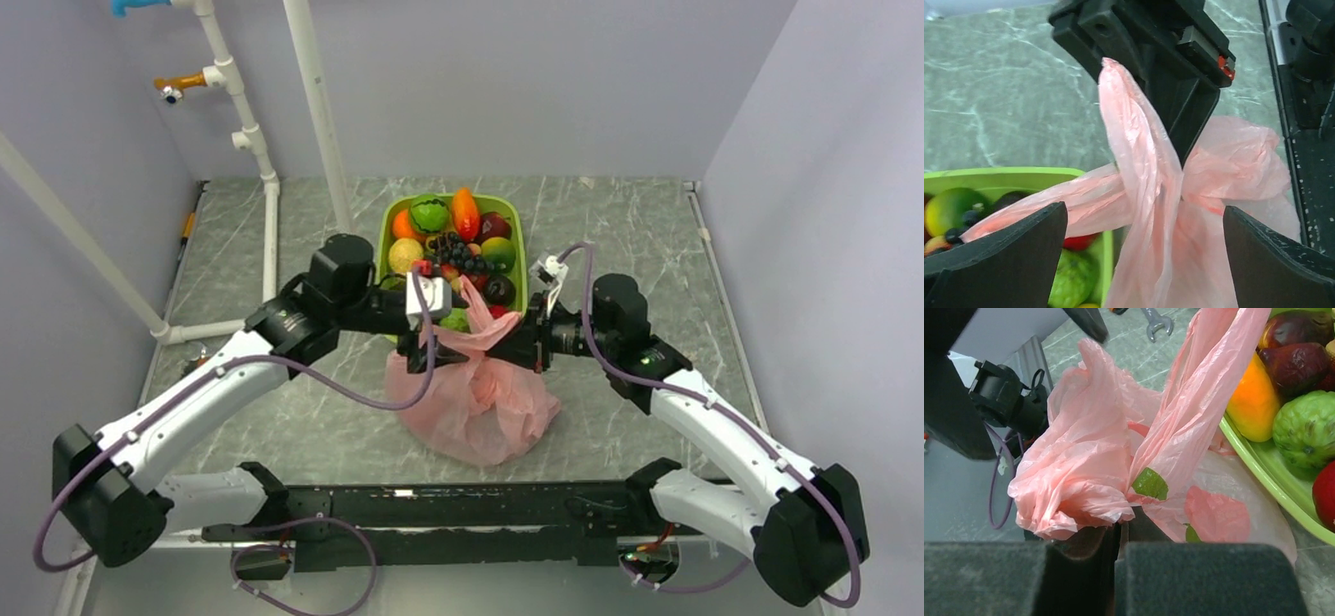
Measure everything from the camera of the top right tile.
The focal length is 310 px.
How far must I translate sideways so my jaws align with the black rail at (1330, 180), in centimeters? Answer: 22.8cm to the right.
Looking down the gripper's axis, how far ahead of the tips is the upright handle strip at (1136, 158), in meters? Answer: Approximately 0.029m.
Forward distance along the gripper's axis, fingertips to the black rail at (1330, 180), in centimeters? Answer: Approximately 17.0cm.
